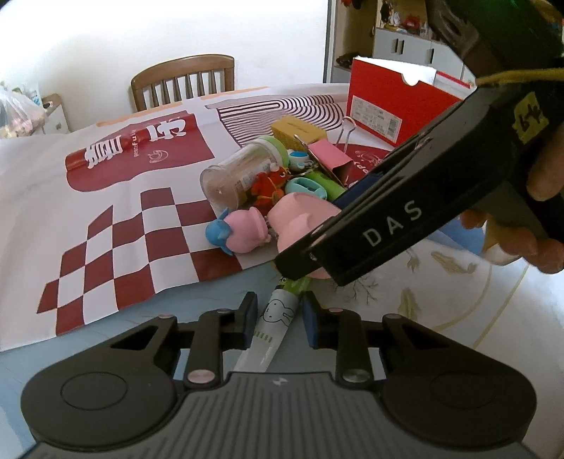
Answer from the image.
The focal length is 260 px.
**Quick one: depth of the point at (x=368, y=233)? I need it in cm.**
Maybe 7.9 cm.

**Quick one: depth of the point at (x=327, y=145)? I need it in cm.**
Maybe 25.7 cm.

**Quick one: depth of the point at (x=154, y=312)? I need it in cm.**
Maybe 16.2 cm.

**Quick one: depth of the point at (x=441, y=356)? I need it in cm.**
Maybe 6.0 cm.

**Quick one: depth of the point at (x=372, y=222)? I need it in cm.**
Maybe 7.7 cm.

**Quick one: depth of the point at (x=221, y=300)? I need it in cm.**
Maybe 17.3 cm.

